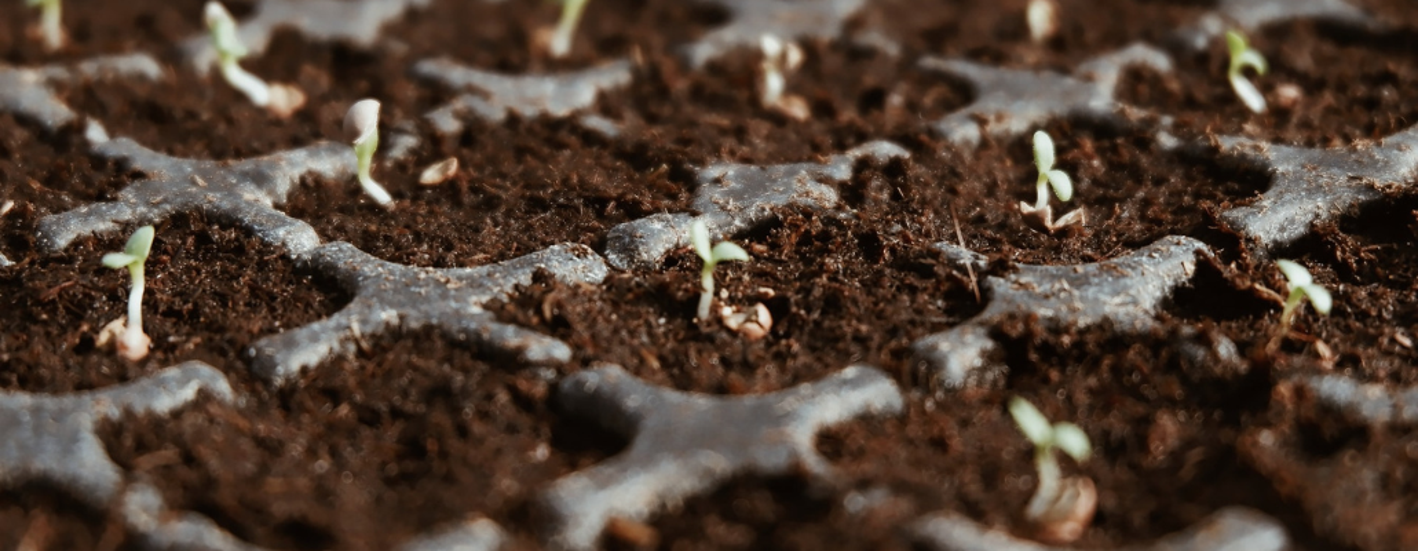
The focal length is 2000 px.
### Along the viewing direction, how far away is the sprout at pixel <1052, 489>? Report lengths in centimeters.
17.0cm.

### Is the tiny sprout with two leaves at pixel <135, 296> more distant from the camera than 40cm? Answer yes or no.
No.

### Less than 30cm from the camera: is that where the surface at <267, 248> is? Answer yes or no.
Yes.

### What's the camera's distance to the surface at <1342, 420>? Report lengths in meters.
0.178m.

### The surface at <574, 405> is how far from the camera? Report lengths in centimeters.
18.3cm.

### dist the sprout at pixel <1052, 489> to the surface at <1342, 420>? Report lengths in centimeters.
2.9cm.

